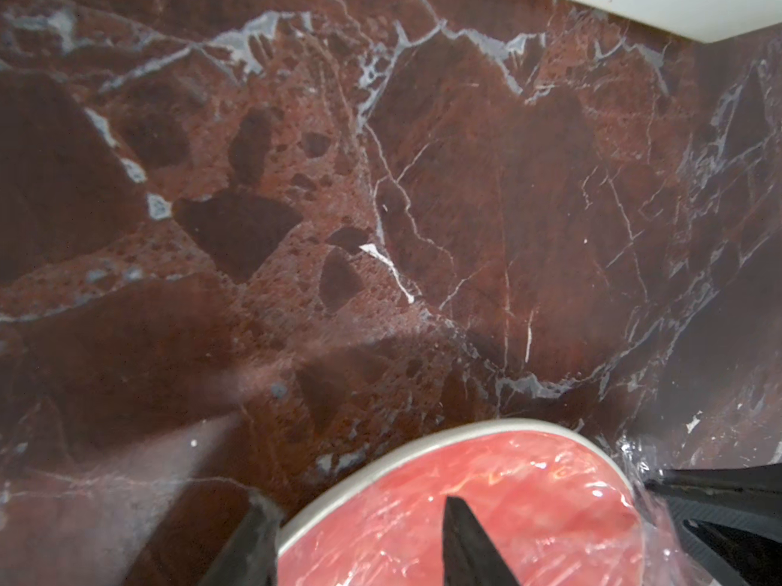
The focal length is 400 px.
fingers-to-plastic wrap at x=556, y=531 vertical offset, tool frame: 6.4 centimetres down
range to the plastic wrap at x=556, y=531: 16.0 centimetres
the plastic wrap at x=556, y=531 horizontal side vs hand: Right
